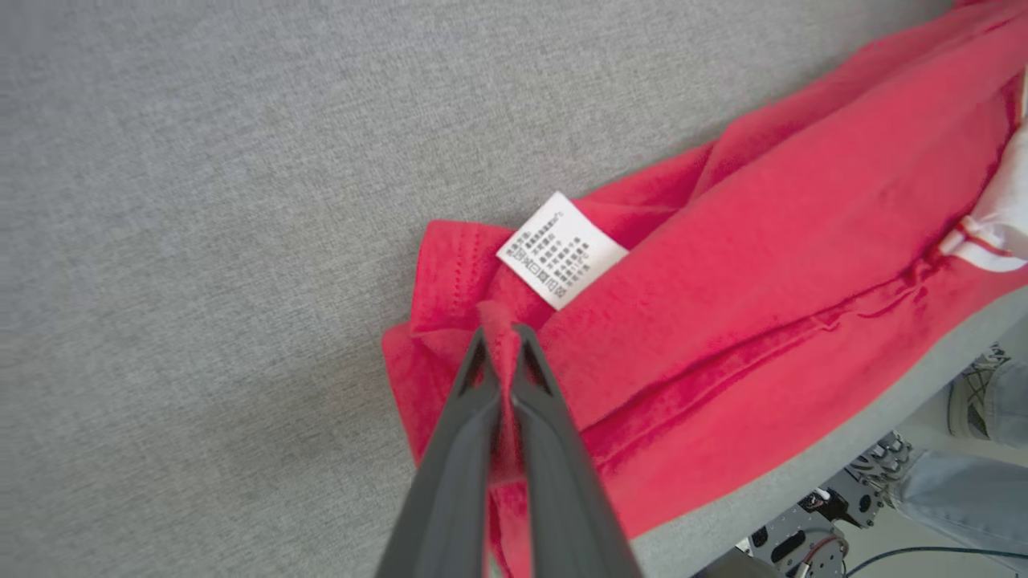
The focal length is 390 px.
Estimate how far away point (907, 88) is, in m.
0.159
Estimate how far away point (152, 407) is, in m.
0.120
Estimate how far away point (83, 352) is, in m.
0.115
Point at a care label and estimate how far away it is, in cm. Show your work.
Pixel: (560, 250)
Opposite edges: (529, 286), (591, 221)
Size in pixels = sqrt((591 - 529)^2 + (286 - 221)^2) = 90 px
Actual size ≈ 3.1 cm
Depth = focal length * actual size / size in pixels = 390 * 3.1 / 90 = 13.4 cm
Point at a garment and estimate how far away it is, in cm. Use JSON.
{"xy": [763, 240], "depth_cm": 14.7}
